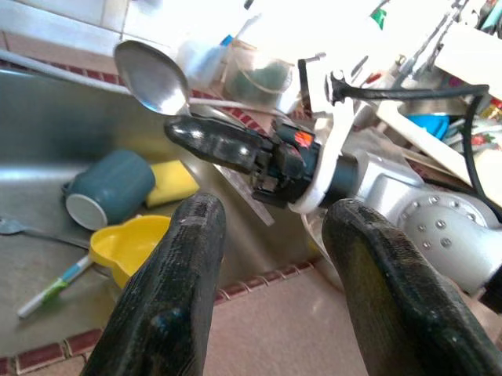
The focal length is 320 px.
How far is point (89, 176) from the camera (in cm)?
37.6
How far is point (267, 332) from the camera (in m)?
0.20
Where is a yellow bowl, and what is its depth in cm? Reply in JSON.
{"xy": [121, 247], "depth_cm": 34.7}
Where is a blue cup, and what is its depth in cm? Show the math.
Location: (103, 195)
Edges: (72, 216), (149, 165)
Size in pixels = sqrt((149 - 72)^2 + (216 - 165)^2) = 92 px
Real size: about 11.1 cm
Distance from the camera = focal length * real size / size in pixels = 320 * 11.1 / 92 = 38.6 cm
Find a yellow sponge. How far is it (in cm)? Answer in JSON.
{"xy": [175, 183], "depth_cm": 50.3}
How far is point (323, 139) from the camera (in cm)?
22.2
